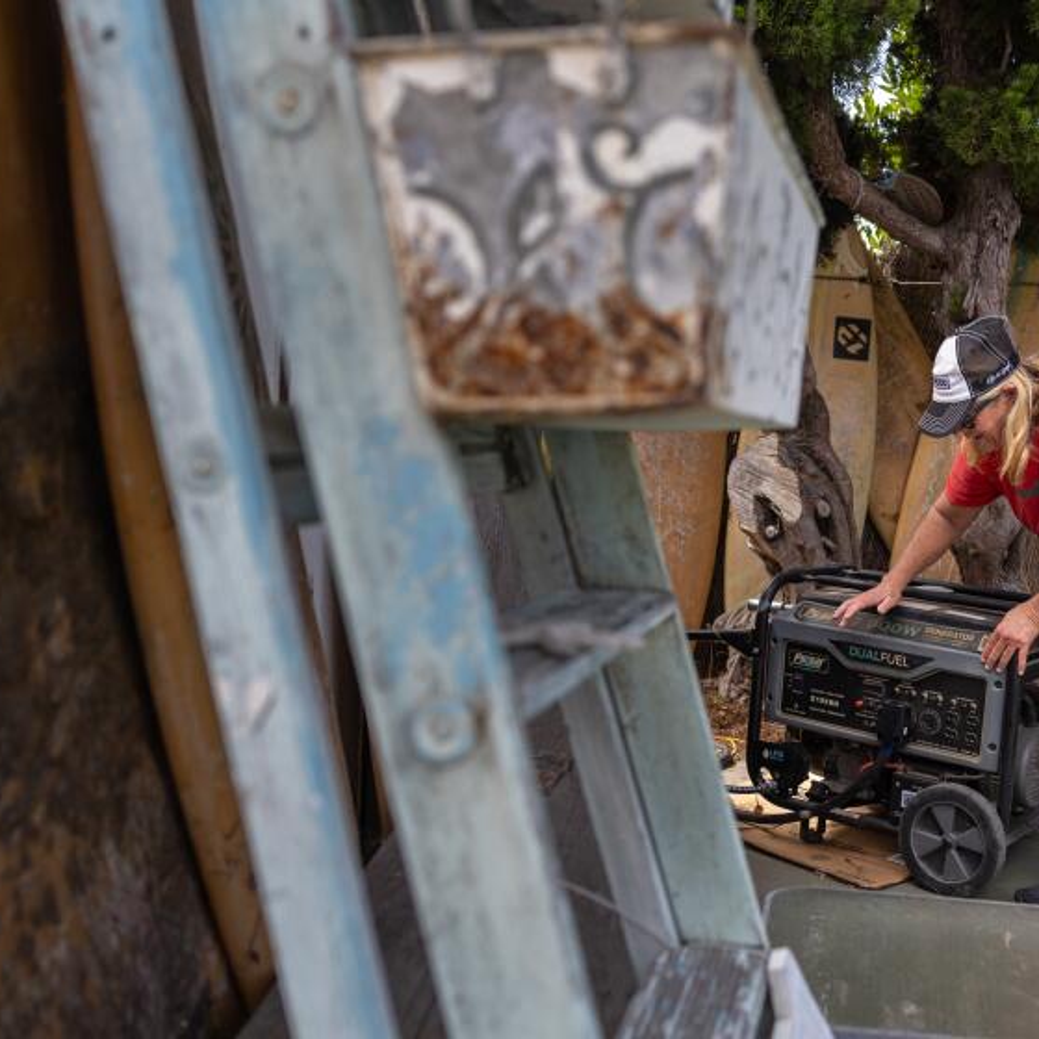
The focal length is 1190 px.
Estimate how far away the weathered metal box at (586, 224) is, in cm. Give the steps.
Edge pixels: (384, 224), (819, 224)
Real span: about 27.2 cm
Span in the image = 819 - 384 = 435 px
Depth = focal length * real span / span in the image = 1190 * 27.2 / 435 = 74.4 cm
